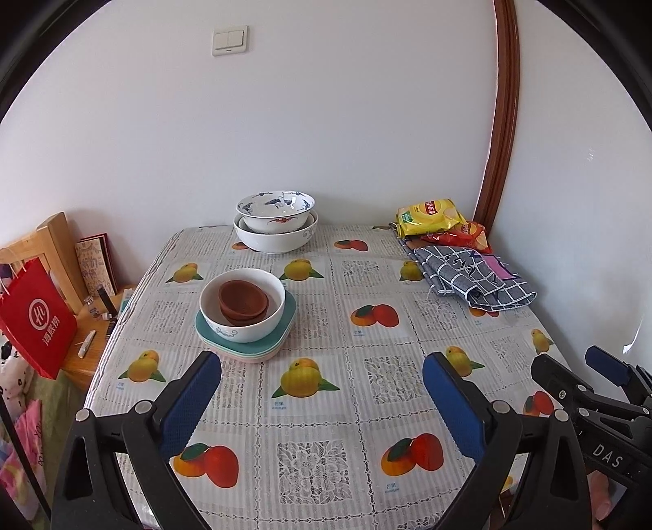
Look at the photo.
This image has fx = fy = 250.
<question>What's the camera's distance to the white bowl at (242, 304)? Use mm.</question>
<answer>I'd say 353 millimetres.</answer>
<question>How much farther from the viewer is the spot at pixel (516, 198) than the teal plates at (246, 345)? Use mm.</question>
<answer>It's 266 millimetres farther away.</answer>
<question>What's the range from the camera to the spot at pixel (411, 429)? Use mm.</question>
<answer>Looks like 267 millimetres.</answer>
